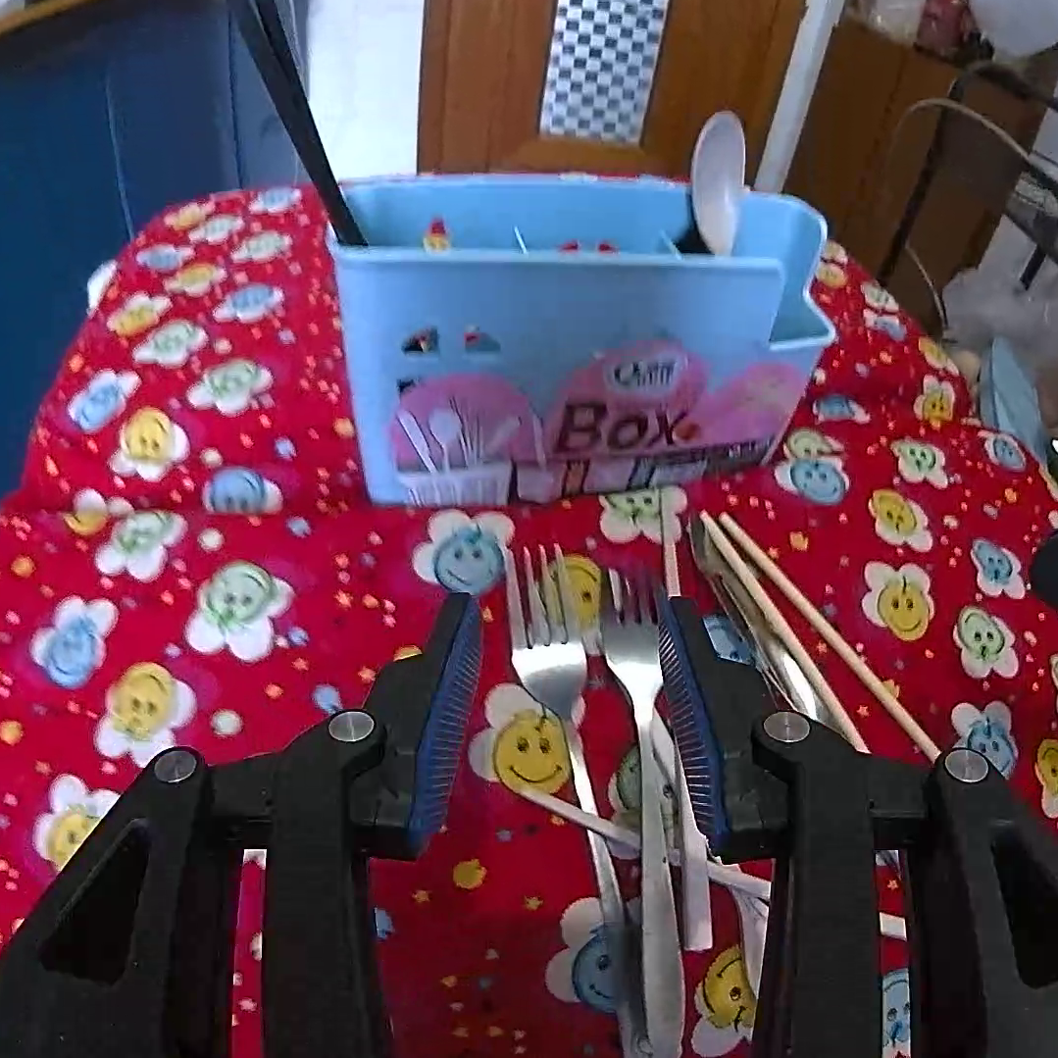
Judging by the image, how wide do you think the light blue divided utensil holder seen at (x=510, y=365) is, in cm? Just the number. 12.6
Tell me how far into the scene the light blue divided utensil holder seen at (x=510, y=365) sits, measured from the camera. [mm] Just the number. 191
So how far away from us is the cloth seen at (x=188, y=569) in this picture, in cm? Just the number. 19.0
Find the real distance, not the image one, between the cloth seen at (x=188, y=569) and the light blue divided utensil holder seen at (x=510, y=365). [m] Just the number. 0.143
